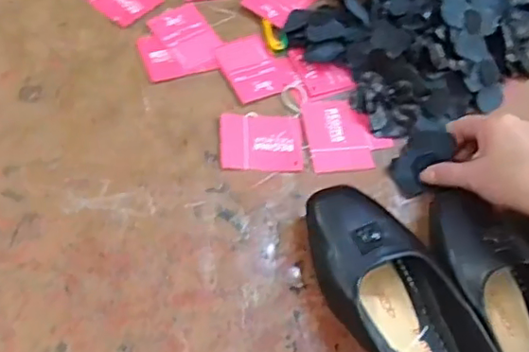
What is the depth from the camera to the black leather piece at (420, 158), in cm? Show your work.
Edge pixels: (446, 129), (396, 188)
Real size across the line of sight ≈ 6.7 cm
Apparent size = √((446 − 396)² + (188 − 129)²) = 77 px
Focal length ≈ 580 px
Distance from the camera = focal length × real size ÷ apparent size = 580 × 6.7 ÷ 77 = 50.5 cm
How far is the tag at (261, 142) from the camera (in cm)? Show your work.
Edge pixels: (219, 140), (303, 144)
Real size across the line of sight ≈ 7.6 cm
Apparent size = √((303 − 219)² + (144 − 140)²) = 84 px
Distance from the camera = focal length × real size ÷ apparent size = 580 × 7.6 ÷ 84 = 52.5 cm
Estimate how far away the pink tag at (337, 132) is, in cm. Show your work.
Edge pixels: (305, 136), (370, 136)
Real size across the line of sight ≈ 6.1 cm
Apparent size = 370 − 305 = 65 px
Distance from the camera = focal length × real size ÷ apparent size = 580 × 6.1 ÷ 65 = 54.4 cm
